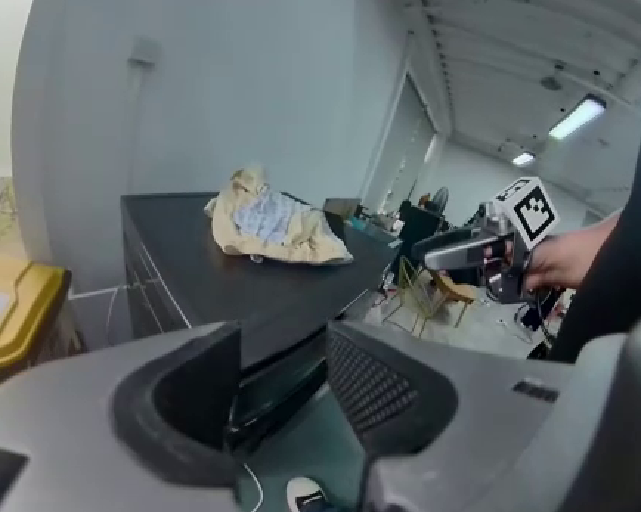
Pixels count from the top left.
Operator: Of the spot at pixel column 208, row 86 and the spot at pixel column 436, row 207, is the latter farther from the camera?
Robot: yes
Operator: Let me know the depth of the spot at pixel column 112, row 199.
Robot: 0.535 metres
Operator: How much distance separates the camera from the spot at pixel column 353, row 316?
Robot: 0.431 metres
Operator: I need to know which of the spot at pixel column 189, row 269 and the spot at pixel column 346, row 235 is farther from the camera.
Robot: the spot at pixel column 346, row 235
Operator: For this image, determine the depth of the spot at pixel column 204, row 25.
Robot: 0.429 metres
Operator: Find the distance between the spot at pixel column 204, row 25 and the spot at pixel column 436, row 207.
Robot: 3.967 metres
